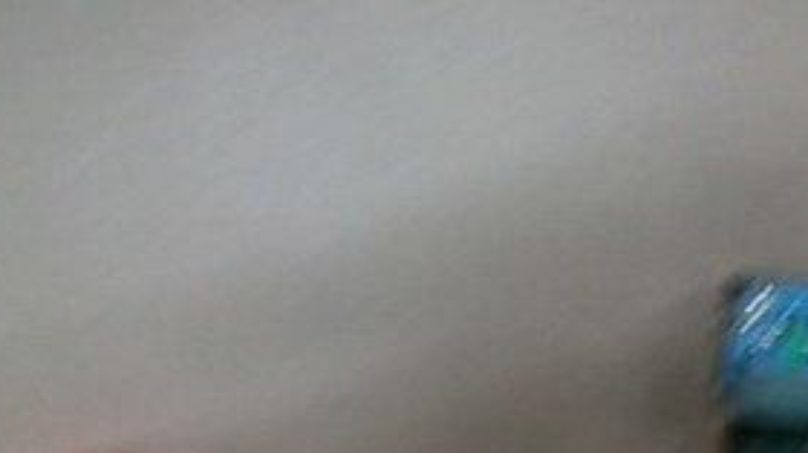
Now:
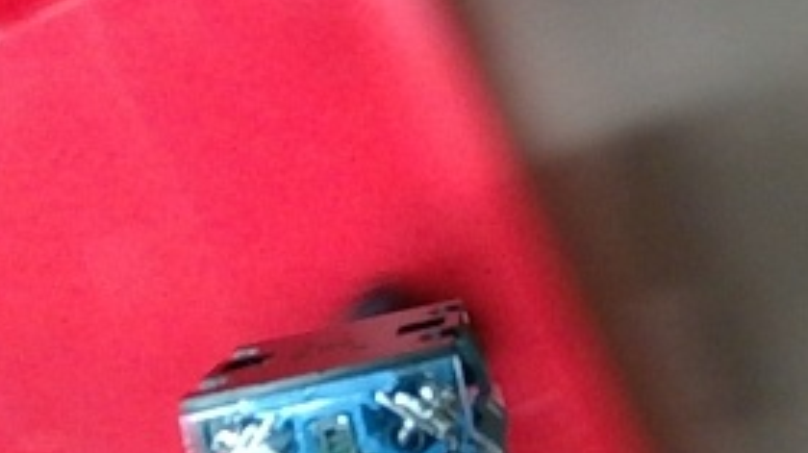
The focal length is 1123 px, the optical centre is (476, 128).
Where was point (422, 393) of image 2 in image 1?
out of view
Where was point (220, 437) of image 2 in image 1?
out of view
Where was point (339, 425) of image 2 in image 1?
out of view
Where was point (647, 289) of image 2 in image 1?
out of view
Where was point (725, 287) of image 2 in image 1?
out of view
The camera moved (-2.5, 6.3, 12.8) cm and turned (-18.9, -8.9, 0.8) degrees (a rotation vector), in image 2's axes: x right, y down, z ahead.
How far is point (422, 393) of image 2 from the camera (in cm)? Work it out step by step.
Match in image 1: out of view, so can't triangulate
Depth ≈ 12.9 cm
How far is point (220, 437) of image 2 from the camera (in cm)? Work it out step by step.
Match in image 1: out of view, so can't triangulate
Depth ≈ 13.0 cm
